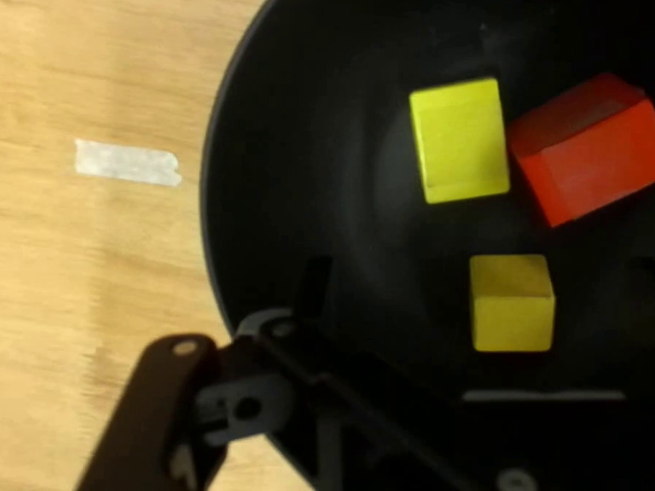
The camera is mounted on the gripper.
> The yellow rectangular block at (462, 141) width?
about 2.8 cm
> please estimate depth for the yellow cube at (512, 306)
about 18.0 cm
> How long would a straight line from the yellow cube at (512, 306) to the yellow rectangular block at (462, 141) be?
about 5.8 cm
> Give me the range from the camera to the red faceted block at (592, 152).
about 15.7 cm
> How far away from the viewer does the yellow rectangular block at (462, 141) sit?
about 17.0 cm
